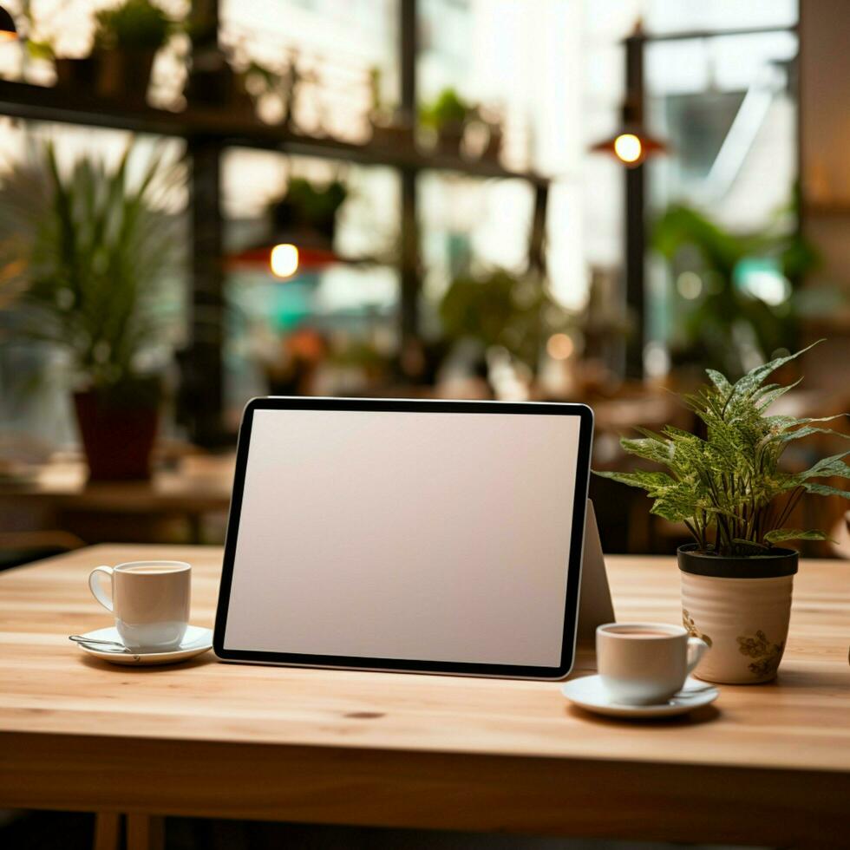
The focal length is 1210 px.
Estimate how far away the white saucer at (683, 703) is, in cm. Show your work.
Edges: (561, 693), (717, 697)
True size ≈ 13.3 cm
Apparent size = √((717 − 561)² + (697 − 693)²) = 156 px
Depth = focal length × true size ÷ apparent size = 1210 × 13.3 ÷ 156 = 103.2 cm
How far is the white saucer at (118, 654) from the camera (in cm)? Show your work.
Edges: (70, 640), (212, 637)
True size ≈ 14.2 cm
Apparent size = √((212 − 70)² + (640 − 637)²) = 142 px
Depth = focal length × true size ÷ apparent size = 1210 × 14.2 ÷ 142 = 121.0 cm
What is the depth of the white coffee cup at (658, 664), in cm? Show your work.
Edges: (595, 649), (707, 649)
True size ≈ 9.4 cm
Apparent size = 707 − 595 = 112 px
Depth = focal length × true size ÷ apparent size = 1210 × 9.4 ÷ 112 = 101.6 cm
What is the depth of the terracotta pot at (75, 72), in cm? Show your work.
Edges: (54, 69), (96, 69)
True size ≈ 14.0 cm
Apparent size = 96 − 54 = 42 px
Depth = focal length × true size ÷ apparent size = 1210 × 14.0 ÷ 42 = 403.3 cm
